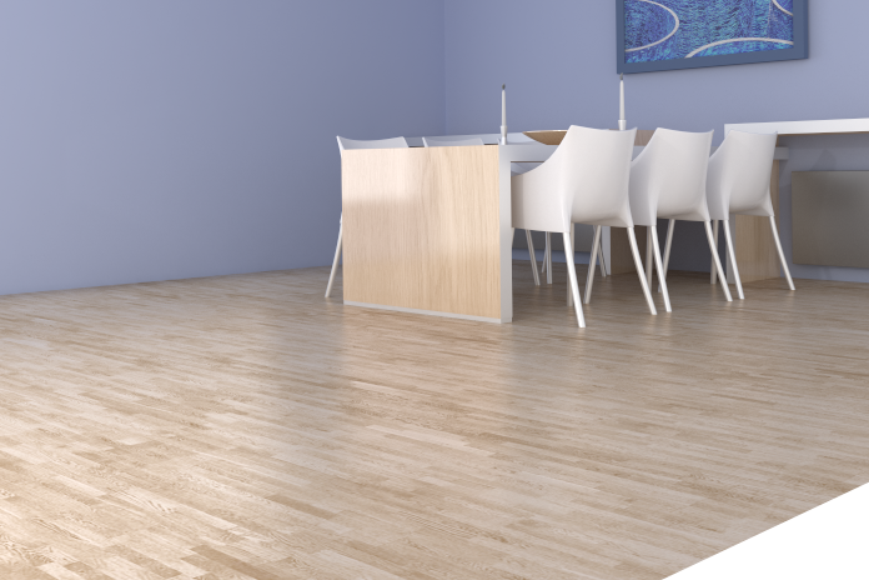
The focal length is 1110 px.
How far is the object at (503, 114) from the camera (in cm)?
575.2
